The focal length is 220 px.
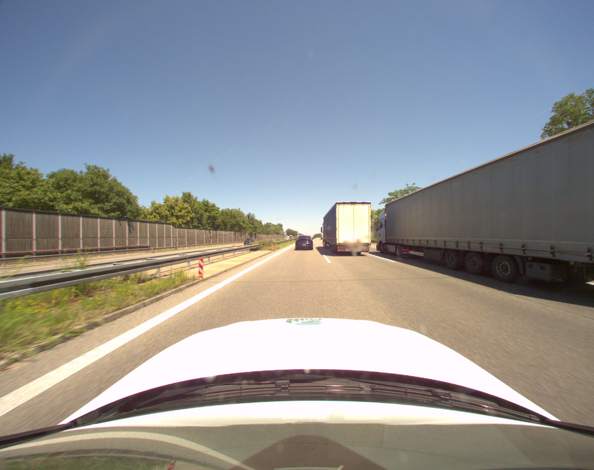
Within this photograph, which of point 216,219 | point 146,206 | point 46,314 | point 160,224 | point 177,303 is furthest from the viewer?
point 216,219

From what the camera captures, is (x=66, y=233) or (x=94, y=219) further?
(x=94, y=219)

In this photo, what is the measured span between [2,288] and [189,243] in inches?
1875

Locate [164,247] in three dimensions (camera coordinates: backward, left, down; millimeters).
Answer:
(-36012, 22152, 2285)

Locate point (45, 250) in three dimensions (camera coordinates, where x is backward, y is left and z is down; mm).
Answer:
(-20894, 24051, 1552)

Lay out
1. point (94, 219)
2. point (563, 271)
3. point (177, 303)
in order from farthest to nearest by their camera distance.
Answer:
point (94, 219), point (563, 271), point (177, 303)

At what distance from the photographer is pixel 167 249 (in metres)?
38.8

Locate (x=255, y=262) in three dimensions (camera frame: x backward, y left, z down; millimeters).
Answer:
(-12687, 2587, 1647)

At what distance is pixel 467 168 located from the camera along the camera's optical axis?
8.72 meters

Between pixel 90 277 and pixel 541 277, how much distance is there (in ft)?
37.2

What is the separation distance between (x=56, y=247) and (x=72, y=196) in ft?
24.0

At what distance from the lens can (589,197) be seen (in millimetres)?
4923

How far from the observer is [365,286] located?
662 centimetres

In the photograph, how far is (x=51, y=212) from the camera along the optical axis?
24.7m

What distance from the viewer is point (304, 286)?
6.67m

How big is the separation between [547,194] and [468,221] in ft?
9.53

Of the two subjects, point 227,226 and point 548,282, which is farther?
point 227,226

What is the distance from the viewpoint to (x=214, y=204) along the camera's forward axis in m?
59.4

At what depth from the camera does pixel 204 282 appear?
7.38m

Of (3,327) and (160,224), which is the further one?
(160,224)

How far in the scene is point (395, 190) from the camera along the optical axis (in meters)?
41.7

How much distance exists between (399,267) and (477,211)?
3709mm

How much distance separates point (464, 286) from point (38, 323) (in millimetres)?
9061
